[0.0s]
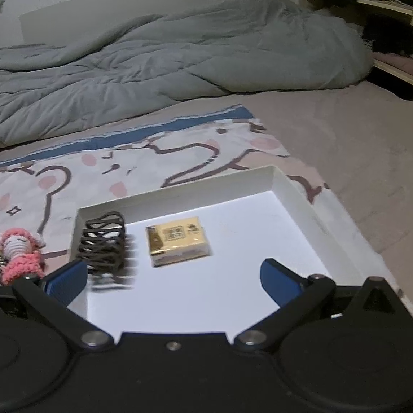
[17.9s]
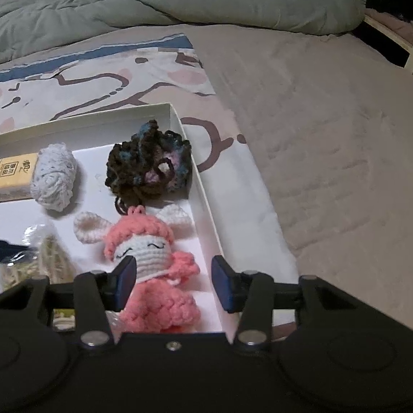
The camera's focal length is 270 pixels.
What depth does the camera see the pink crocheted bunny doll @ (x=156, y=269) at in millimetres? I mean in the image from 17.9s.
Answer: 195 mm
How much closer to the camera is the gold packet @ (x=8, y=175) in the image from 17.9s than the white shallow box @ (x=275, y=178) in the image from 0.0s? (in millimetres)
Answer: 143 mm
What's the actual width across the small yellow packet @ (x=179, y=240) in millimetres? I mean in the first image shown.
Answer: 73 mm
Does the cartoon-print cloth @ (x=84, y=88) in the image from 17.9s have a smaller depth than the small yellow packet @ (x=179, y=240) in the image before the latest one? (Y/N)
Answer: N
